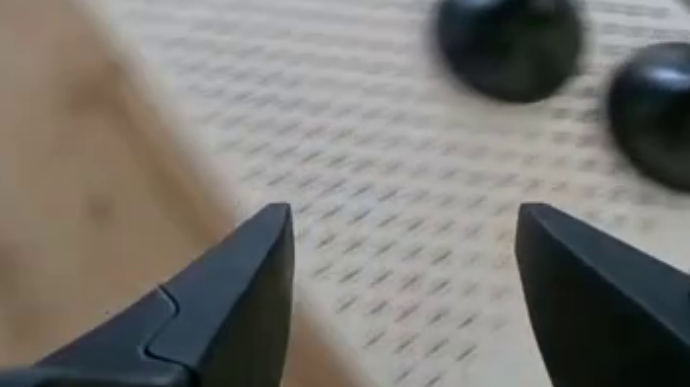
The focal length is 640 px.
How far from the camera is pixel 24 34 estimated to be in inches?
17.66

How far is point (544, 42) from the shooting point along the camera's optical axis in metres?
0.270

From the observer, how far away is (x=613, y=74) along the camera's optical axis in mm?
280

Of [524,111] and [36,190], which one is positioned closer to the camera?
[524,111]

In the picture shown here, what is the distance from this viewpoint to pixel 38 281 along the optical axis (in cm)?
39.5

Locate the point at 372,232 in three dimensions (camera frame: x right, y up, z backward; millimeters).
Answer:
(11, -15, -260)

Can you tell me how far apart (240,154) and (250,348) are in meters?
0.198

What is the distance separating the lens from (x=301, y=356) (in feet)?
1.258

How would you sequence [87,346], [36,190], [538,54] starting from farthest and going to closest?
[36,190] → [538,54] → [87,346]

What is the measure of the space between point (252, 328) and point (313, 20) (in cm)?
23.3

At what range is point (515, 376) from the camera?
24.2 centimetres

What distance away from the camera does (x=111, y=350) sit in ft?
0.207

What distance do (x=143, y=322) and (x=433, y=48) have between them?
0.240 meters

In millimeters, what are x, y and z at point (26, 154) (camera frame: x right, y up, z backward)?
(-207, 26, -420)

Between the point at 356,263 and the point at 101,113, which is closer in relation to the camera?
the point at 356,263

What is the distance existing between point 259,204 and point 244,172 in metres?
0.015

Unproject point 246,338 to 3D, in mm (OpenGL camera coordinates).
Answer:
(-11, -17, -76)

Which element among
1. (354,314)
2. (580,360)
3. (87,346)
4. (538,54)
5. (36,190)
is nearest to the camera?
(87,346)

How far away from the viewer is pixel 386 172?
26.8 centimetres

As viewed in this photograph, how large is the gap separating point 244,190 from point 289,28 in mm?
79

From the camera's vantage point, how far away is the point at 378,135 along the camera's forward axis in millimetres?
273

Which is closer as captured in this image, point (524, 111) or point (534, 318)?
point (534, 318)

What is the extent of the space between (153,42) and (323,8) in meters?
0.079
